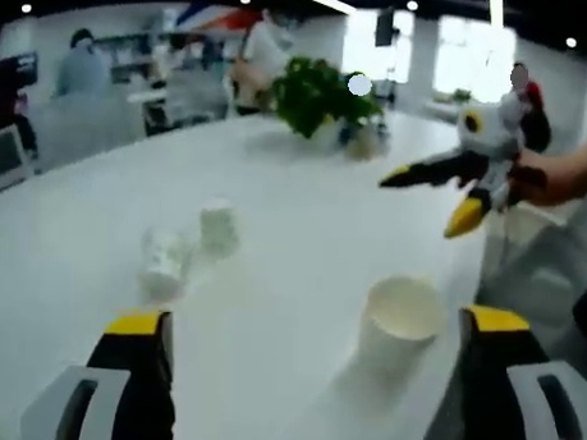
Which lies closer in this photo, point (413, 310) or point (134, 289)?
point (413, 310)

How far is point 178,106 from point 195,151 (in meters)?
1.918

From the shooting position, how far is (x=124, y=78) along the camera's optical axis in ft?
11.764

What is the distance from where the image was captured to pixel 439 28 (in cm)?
356.6

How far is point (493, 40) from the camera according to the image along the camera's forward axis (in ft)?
9.957

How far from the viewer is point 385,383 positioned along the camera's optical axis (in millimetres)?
242

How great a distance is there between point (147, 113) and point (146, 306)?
2717 millimetres

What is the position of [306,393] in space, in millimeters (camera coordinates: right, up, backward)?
(10, -177, -237)

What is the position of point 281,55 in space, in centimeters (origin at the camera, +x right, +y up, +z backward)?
(-8.0, 95.6, -138.8)

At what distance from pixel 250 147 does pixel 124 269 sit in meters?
0.625

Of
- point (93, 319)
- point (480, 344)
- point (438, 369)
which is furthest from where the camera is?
point (93, 319)

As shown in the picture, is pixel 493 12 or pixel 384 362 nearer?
pixel 384 362

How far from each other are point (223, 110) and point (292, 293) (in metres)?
2.452

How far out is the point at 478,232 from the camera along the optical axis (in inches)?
19.11

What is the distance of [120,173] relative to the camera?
2.237 ft

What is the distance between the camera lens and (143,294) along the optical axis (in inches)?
13.07

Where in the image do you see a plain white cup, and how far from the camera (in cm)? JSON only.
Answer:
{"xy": [403, 315], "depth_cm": 20.8}

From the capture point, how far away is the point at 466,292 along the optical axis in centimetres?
34.6
